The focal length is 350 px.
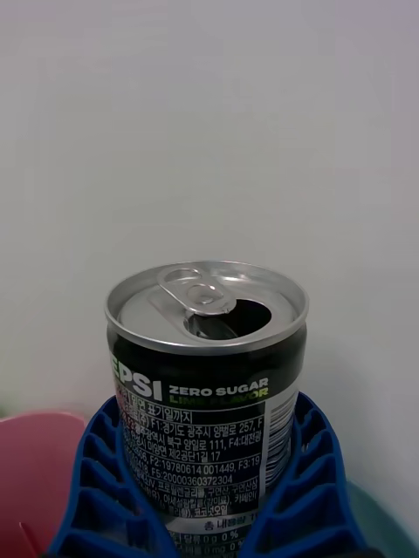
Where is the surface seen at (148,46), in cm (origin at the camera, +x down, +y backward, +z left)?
(-14.4, -20.7, 3.5)

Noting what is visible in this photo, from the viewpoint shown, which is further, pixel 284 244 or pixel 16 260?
pixel 16 260

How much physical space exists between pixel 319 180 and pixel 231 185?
2.02 inches

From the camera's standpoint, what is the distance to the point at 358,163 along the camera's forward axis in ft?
0.617

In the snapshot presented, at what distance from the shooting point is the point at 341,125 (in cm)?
18.6

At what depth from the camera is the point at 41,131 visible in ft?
0.777

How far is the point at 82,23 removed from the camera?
8.42 inches

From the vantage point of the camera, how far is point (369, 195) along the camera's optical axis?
190 mm

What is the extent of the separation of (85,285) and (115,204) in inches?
2.67

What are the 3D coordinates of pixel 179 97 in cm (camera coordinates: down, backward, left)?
(-11.3, -20.9, 1.6)

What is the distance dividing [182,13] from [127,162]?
0.301 feet

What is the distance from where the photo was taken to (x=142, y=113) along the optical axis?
0.708 feet

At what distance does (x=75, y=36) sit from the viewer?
8.52 inches

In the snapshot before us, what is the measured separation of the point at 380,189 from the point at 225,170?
89mm

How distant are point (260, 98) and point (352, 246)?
0.101 metres

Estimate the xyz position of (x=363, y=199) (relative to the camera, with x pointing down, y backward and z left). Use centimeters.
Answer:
(-4.6, -19.2, -8.8)

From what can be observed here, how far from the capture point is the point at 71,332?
0.276 meters

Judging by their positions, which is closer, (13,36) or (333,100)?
(333,100)

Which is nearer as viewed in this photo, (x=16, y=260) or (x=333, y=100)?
(x=333, y=100)

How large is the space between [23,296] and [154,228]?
0.438 ft

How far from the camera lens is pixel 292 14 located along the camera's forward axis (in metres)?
0.183
